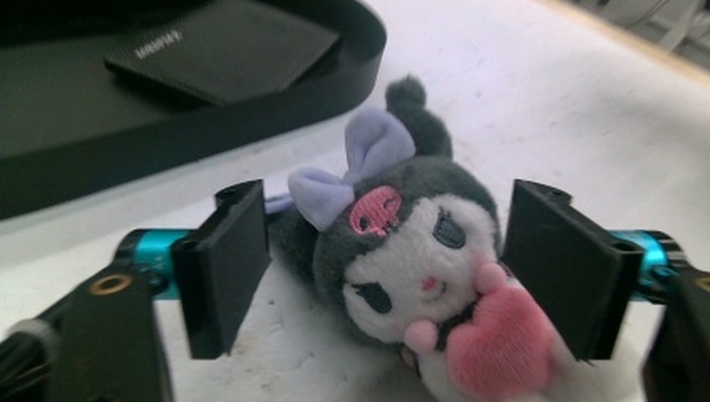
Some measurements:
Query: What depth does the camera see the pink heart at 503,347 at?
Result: 9.9 cm.
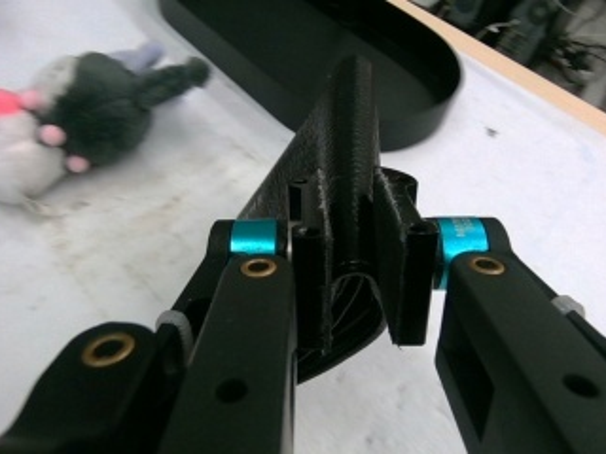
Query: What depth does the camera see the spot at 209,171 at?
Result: 25.2 cm.
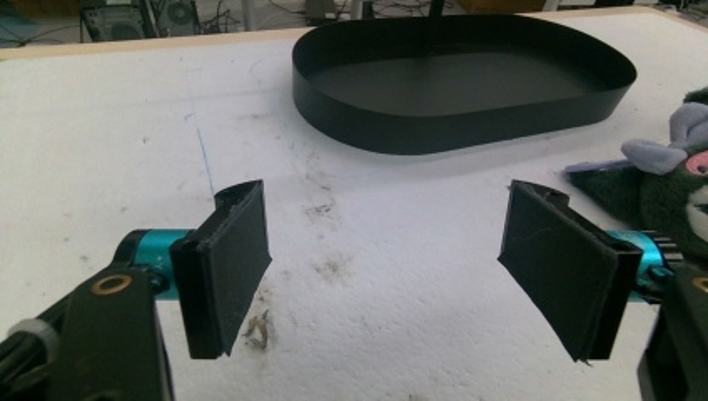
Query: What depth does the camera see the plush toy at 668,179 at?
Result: 18.9 cm.
